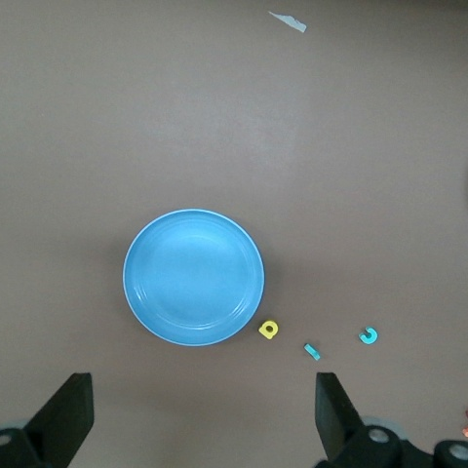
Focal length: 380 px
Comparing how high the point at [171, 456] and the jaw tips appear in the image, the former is lower.
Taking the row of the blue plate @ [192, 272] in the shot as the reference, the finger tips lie below it.
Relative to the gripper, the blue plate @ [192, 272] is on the left.
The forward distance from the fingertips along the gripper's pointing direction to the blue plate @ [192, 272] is 38 cm.
